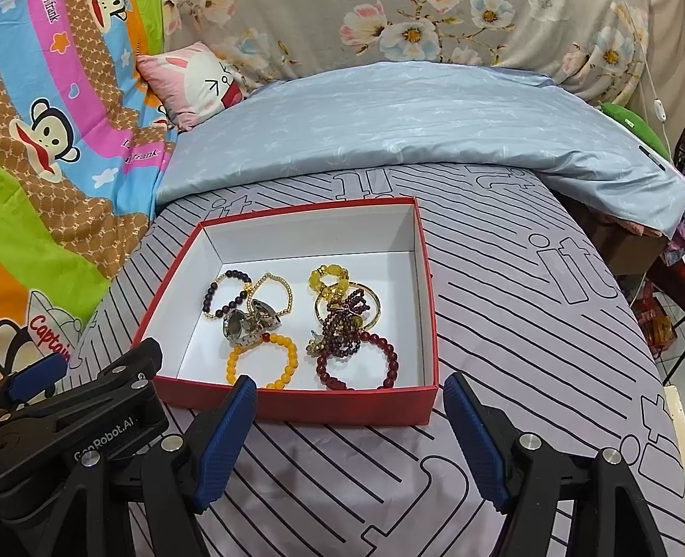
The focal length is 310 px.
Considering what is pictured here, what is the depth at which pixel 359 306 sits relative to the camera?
255 mm

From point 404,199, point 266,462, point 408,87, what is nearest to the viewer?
point 266,462

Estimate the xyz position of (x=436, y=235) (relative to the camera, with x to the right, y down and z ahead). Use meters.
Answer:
(0.103, -0.048, 0.328)

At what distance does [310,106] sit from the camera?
28.27 inches

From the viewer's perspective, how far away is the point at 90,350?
0.293m

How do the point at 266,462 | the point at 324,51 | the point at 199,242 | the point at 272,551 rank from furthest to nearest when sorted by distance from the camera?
the point at 324,51 > the point at 199,242 > the point at 266,462 > the point at 272,551

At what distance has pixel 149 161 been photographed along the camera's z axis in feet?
1.850

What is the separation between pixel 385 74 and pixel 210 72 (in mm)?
610

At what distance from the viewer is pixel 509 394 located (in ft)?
0.634

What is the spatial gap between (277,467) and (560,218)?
0.416 meters

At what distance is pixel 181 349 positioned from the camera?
26.7 centimetres

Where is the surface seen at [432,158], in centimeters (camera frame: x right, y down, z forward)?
(13.8, -18.8, 44.2)

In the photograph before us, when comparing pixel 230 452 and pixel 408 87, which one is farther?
pixel 408 87

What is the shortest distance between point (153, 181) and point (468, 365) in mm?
630

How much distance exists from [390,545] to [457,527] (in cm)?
4.4

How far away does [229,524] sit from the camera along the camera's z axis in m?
0.155

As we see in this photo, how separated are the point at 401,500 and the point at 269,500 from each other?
0.089 m

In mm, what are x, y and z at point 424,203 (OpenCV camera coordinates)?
(103, -96, 376)

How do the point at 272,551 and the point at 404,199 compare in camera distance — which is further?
the point at 404,199

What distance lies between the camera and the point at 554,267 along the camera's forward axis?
265 millimetres

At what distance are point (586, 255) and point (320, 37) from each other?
1.130m

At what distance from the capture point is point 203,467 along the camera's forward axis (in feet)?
0.202

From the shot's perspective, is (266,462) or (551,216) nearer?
(266,462)
